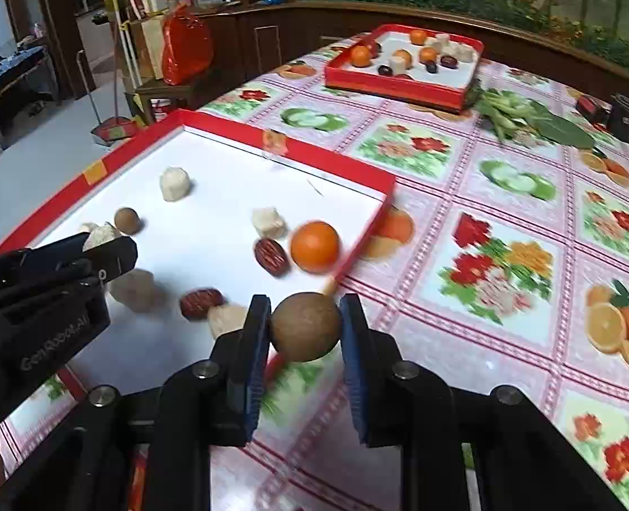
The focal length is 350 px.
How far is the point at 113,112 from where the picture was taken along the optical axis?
7.466 ft

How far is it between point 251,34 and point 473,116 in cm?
126.1

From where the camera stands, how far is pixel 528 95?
0.432 metres

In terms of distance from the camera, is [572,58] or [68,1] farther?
[68,1]

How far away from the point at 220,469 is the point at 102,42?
493.8cm

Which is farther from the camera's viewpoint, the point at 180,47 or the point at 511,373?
the point at 180,47

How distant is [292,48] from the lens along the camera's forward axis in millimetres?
1322

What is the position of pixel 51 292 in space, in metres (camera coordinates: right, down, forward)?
(-0.092, 0.016, 0.096)

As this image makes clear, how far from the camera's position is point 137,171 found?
1.035ft

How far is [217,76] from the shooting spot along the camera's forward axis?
1.354 m

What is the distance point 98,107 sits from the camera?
2.401m

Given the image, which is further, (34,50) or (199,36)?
(34,50)

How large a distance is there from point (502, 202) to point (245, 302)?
233 millimetres

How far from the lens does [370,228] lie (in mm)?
238

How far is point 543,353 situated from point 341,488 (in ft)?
0.484

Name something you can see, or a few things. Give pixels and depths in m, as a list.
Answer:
- brown round fruit (305,326): 0.104 m

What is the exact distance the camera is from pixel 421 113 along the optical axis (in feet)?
1.275

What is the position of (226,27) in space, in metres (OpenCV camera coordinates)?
(-0.377, -0.979, 1.216)
